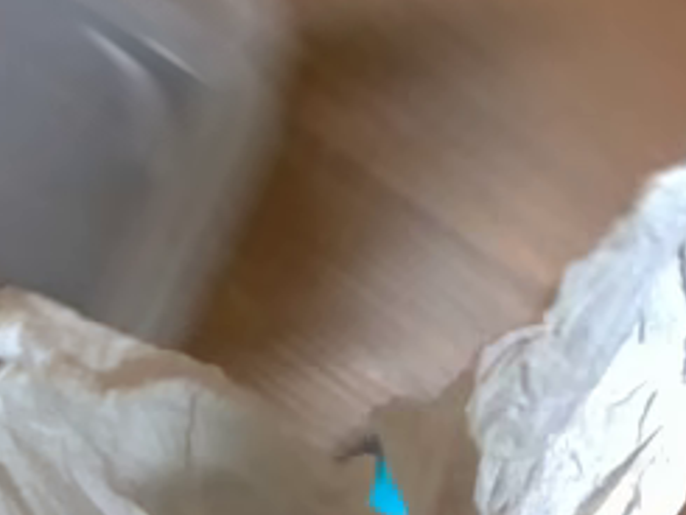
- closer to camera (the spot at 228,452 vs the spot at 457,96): The spot at 228,452.
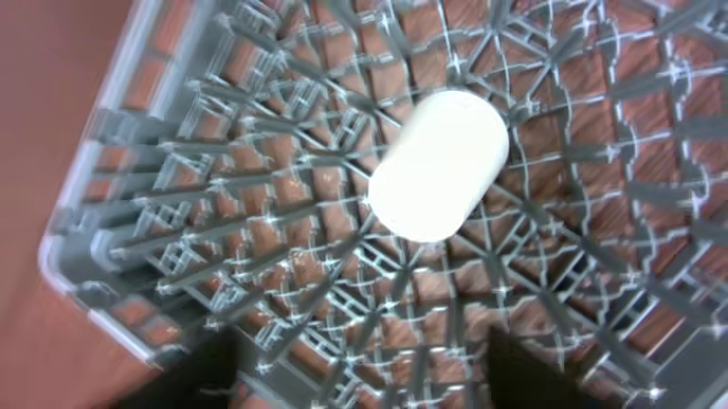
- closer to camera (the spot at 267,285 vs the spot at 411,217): The spot at 411,217.
